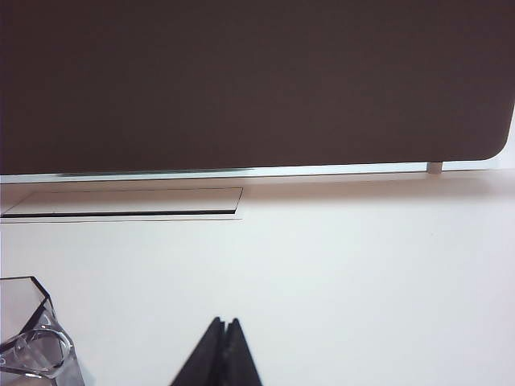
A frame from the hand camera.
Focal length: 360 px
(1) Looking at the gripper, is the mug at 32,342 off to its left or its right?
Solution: Left.
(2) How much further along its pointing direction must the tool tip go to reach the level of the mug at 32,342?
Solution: 64 millimeters.
